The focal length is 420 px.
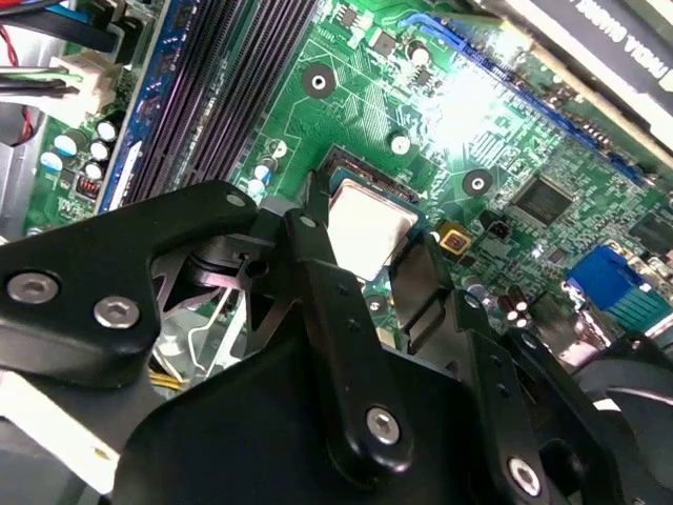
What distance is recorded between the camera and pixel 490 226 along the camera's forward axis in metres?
0.171

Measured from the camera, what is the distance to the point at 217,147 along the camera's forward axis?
15.7cm

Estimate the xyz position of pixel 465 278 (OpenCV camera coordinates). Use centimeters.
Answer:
(6.1, 1.4, 19.5)

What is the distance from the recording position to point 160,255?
0.084 m

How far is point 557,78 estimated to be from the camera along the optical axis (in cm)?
8.2

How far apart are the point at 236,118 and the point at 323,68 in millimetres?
36

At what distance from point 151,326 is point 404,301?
9.5 cm

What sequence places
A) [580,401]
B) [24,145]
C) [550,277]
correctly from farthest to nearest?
[550,277] > [24,145] > [580,401]

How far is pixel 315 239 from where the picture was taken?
0.108 meters

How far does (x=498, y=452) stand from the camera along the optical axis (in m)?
0.071

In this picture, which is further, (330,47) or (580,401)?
(330,47)

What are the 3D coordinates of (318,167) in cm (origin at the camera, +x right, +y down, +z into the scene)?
(-0.7, -3.2, 16.6)

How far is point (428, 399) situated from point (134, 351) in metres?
0.056

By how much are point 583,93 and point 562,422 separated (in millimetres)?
76

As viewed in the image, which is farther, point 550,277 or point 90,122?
point 550,277

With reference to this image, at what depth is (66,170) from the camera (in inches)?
6.41

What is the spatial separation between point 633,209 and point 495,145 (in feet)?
0.232

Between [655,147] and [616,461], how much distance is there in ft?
0.224

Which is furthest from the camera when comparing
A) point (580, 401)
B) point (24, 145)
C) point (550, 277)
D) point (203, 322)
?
point (203, 322)

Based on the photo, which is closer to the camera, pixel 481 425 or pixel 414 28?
pixel 481 425

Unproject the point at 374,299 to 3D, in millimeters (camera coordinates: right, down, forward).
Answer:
(19, 24, 201)

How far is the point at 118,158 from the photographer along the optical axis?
0.130 metres

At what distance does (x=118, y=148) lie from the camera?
127 millimetres
